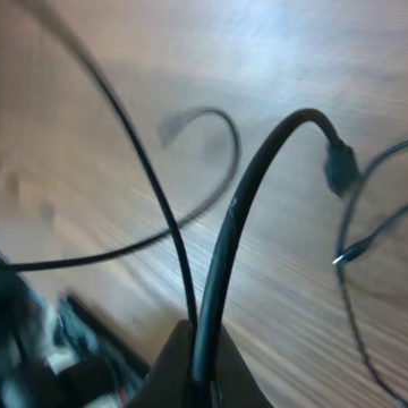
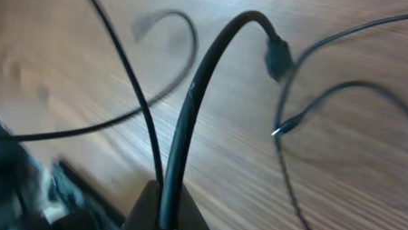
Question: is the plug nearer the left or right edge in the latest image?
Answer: right

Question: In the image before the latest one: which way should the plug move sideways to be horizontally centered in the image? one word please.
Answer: left

